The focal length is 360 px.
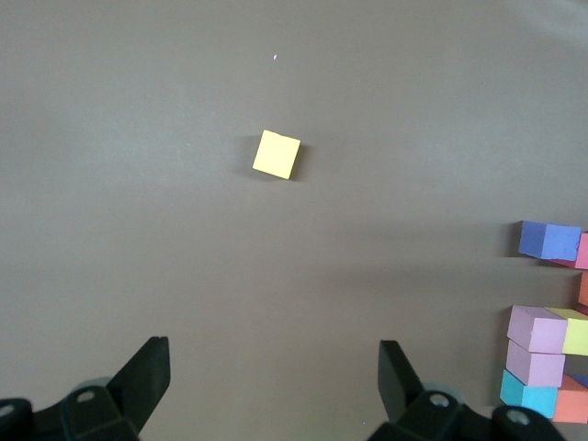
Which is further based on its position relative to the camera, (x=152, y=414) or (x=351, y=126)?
(x=152, y=414)

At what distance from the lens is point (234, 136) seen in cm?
60.8

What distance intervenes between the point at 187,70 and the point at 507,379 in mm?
800

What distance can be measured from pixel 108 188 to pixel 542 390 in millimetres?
833

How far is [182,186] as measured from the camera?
0.61 meters

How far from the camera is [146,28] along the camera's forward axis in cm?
58.2

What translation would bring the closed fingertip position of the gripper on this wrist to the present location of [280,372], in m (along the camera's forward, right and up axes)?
(0.496, -0.020, -0.213)

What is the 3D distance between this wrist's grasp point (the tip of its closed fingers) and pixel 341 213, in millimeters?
480

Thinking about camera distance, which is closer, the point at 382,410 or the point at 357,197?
the point at 357,197

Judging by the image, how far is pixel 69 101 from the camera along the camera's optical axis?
592 mm

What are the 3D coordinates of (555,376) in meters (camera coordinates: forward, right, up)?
(0.612, 0.448, -0.263)

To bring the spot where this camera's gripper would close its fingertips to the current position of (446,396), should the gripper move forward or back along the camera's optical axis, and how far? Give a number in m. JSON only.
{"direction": "back", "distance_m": 0.053}

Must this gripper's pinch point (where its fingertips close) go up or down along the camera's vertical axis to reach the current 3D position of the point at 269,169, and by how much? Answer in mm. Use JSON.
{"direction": "up", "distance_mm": 148}

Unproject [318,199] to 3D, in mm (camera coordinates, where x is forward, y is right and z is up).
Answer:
(625, 37, 43)

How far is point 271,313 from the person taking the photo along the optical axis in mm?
646

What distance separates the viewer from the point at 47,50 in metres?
0.58

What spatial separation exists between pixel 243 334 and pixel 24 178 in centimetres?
46.5

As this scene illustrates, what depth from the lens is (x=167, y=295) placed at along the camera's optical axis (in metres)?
0.64

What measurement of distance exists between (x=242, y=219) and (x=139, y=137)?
0.22m

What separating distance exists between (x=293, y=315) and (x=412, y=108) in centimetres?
42.1

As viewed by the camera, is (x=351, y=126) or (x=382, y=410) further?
(x=382, y=410)

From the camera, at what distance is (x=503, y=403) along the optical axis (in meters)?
0.68

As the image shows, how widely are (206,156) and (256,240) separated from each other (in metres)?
0.17

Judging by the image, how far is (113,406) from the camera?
10.1 centimetres

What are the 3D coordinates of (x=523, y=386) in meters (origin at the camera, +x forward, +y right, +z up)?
(0.623, 0.399, -0.286)
